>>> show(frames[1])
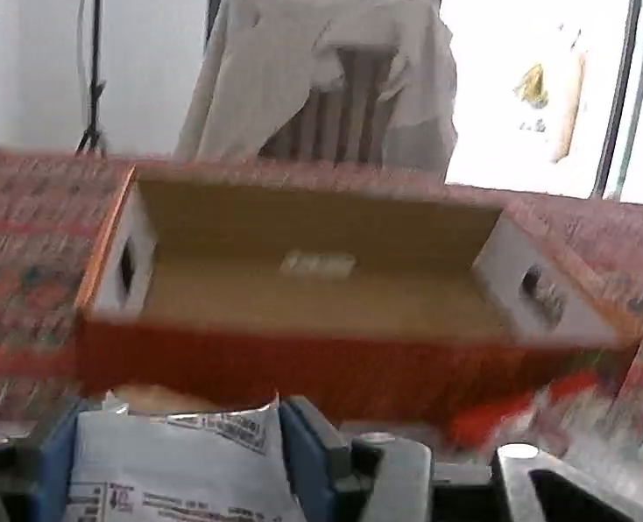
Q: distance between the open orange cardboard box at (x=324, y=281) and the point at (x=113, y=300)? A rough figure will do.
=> Roughly 0.21 metres.
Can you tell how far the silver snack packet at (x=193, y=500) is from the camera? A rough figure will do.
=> Roughly 0.11 metres.
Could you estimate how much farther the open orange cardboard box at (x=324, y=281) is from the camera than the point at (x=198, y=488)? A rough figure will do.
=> Roughly 0.42 metres.
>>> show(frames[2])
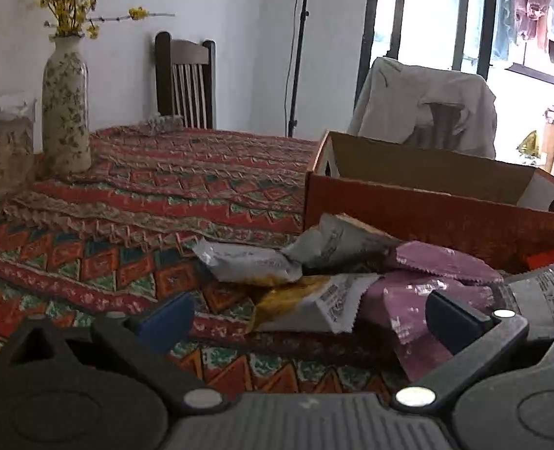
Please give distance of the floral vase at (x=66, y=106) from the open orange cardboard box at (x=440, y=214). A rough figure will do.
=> Roughly 0.47 metres.
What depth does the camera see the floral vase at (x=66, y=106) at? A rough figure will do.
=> Roughly 0.41 metres.
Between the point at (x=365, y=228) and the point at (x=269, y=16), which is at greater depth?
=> The point at (x=269, y=16).
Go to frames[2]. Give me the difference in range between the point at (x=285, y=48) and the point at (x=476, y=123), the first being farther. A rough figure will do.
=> Roughly 0.70 metres.
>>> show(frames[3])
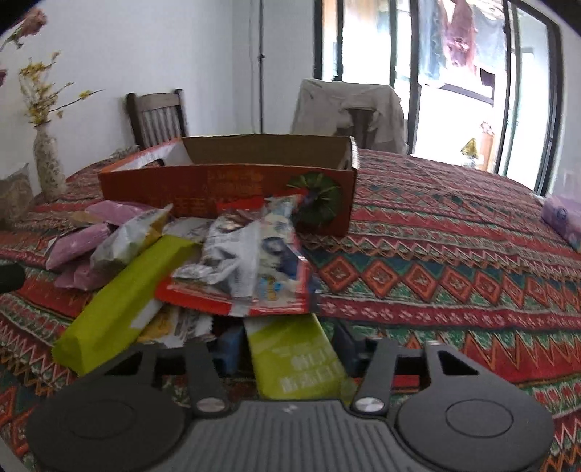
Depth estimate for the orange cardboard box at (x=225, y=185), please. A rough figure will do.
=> Roughly 0.26 metres.
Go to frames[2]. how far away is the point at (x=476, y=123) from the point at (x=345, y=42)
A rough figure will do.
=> Roughly 1.01 metres.
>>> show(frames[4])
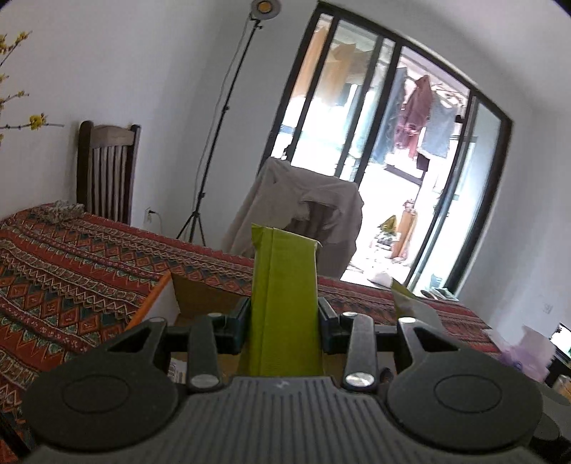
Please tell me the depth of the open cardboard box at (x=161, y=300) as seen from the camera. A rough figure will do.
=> Roughly 0.30 metres.
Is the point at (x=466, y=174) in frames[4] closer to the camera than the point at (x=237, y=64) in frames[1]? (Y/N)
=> N.
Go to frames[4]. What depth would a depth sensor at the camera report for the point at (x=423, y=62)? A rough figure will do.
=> Roughly 1.91 metres.
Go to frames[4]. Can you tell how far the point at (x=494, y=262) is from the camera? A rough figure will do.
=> Roughly 2.32 metres.
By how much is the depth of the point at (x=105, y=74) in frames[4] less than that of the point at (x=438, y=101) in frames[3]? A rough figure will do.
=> 2.05 metres.
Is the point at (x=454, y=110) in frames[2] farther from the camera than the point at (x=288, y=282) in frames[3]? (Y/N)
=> Y.
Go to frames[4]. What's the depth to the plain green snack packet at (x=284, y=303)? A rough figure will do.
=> Roughly 0.13 metres.
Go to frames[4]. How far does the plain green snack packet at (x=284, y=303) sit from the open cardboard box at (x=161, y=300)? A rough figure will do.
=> Roughly 0.23 metres.
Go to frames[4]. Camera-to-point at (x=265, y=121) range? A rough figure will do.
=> Roughly 1.75 metres.
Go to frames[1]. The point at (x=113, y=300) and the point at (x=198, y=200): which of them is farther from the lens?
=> The point at (x=198, y=200).
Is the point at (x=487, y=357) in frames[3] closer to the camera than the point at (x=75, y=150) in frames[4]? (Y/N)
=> Y.
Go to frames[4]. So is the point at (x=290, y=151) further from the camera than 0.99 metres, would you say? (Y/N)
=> Y.
